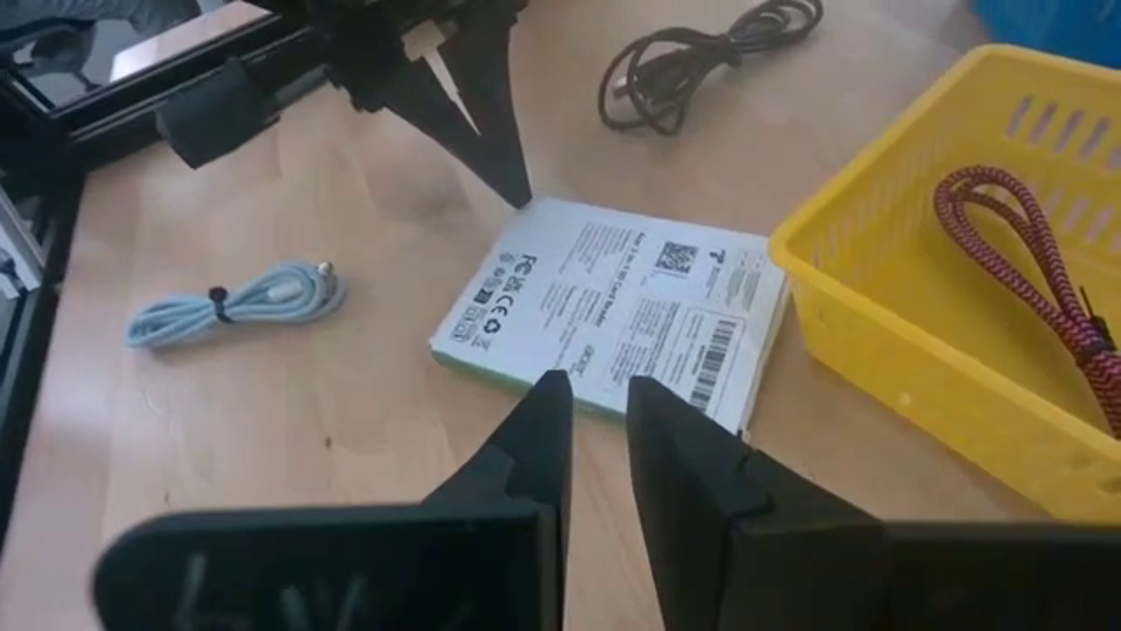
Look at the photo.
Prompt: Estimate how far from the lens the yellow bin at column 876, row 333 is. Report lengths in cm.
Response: About 14.3cm from the camera.

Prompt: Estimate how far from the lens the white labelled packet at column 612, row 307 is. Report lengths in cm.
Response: About 21.2cm from the camera.

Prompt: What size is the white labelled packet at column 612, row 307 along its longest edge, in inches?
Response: I make the white labelled packet at column 612, row 307 about 4.7in.

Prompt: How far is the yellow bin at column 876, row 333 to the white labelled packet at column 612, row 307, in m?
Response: The distance is about 0.092m.

